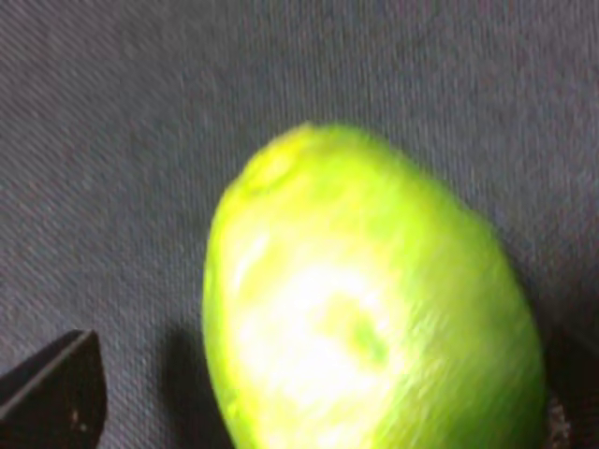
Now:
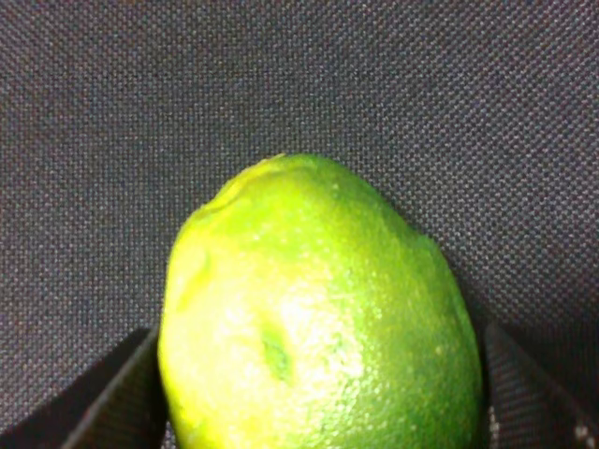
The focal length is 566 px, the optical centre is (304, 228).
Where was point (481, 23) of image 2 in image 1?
out of view
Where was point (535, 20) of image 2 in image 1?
out of view
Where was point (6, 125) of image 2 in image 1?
out of view
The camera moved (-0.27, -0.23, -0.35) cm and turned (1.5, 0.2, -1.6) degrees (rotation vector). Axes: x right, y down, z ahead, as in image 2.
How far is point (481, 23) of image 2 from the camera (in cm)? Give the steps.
In image 1: out of view, so can't triangulate
Depth by eye ~ 15.6 cm
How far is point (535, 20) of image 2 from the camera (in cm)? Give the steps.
In image 1: out of view, so can't triangulate
Depth by eye ~ 15.5 cm
